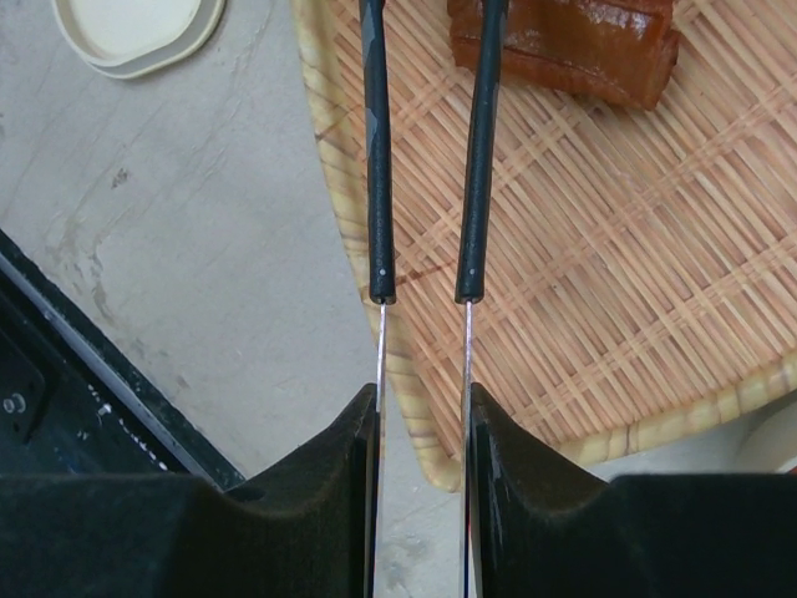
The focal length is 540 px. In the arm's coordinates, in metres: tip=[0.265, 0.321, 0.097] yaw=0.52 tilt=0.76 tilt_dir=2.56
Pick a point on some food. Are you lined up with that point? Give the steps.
Food: at (587, 46)
Spot straight below the gripper: (491, 351)
Error right in the image ≈ 0.033 m
Error up in the image ≈ 0.102 m
Image right, in the arm's axes = (cos(yaw), sin(yaw)) = (cos(0.52), sin(0.52)) = (0.868, 0.497)
Image up, in the arm's axes = (-sin(yaw), cos(yaw)) = (-0.497, 0.868)
Move = error right · image right + error up · image up = 0.033 · (0.868, 0.497) + 0.102 · (-0.497, 0.868) = (-0.022, 0.105) m
Target = tip + move = (0.265, 0.321) + (-0.022, 0.105) = (0.243, 0.426) m
Distance to move = √((-0.022)² + 0.105²) = 0.107 m
Lined up (within 0.02 m)? 0.107 ≥ 0.02, so no
